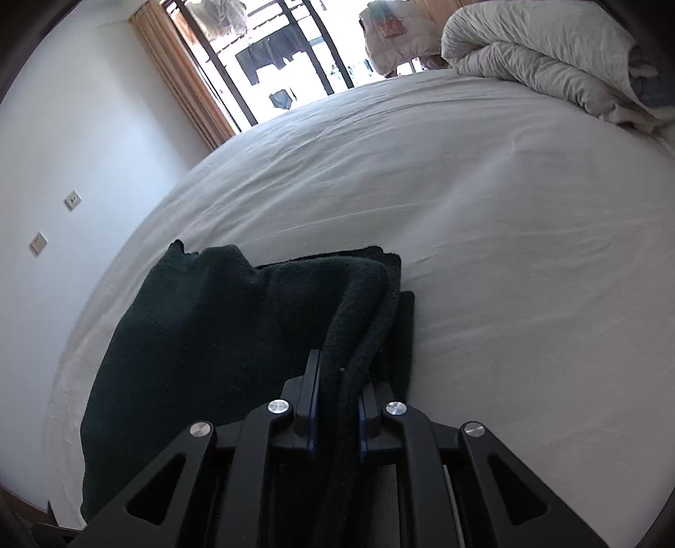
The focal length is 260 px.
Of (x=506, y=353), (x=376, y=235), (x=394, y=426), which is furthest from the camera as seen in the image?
(x=376, y=235)

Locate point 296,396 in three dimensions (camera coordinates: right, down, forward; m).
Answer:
(-0.015, 0.039, 0.087)

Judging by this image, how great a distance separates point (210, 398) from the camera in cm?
13.3

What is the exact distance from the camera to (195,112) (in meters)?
1.761

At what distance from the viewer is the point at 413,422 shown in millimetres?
71

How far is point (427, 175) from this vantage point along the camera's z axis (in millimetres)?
240

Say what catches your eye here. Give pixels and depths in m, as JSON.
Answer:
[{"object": "bed", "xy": [506, 236], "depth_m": 0.151}]

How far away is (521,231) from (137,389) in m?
0.293

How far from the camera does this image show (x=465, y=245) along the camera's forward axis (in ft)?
0.528

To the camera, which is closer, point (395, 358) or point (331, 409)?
point (331, 409)

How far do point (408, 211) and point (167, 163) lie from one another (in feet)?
7.341

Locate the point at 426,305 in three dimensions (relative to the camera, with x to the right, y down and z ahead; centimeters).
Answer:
(5.2, 1.0, 14.6)

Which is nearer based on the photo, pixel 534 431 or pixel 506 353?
pixel 534 431

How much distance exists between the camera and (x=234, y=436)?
0.068 meters

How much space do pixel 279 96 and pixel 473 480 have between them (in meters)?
3.136

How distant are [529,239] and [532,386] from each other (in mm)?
103

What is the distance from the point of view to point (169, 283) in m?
0.190

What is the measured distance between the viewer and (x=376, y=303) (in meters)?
0.123
